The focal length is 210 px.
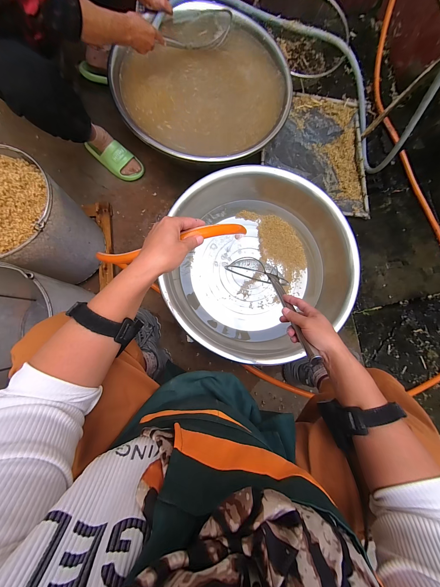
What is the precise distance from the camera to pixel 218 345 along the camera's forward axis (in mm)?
650

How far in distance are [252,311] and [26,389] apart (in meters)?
0.685

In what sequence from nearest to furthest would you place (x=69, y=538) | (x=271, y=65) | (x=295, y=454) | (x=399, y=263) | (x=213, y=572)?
(x=213, y=572), (x=69, y=538), (x=295, y=454), (x=271, y=65), (x=399, y=263)

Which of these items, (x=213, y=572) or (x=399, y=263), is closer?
(x=213, y=572)

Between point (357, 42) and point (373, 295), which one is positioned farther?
point (357, 42)

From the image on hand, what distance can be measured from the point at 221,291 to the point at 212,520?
716mm

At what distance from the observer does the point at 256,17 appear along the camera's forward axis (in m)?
0.886

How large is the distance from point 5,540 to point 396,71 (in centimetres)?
183.4

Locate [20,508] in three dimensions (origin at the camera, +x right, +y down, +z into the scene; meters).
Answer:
(-0.148, 0.159, 0.156)

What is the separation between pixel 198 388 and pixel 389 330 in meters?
0.864

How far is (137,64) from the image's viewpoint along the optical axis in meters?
0.774

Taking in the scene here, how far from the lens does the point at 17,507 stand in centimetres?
15.6

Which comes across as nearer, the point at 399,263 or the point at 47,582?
the point at 47,582

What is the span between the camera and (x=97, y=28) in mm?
556

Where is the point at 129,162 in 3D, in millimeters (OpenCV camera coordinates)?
(-364, -524, 850)

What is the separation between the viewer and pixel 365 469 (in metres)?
0.300

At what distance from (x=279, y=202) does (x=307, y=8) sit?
40.30 inches

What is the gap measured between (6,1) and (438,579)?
1.244 metres

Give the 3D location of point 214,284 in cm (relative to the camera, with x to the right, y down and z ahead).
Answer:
(-2.1, -3.4, 83.7)

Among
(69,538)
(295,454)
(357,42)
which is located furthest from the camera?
(357,42)

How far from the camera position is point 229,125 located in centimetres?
78.3

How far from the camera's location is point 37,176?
541mm

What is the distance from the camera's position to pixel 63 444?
0.222 metres
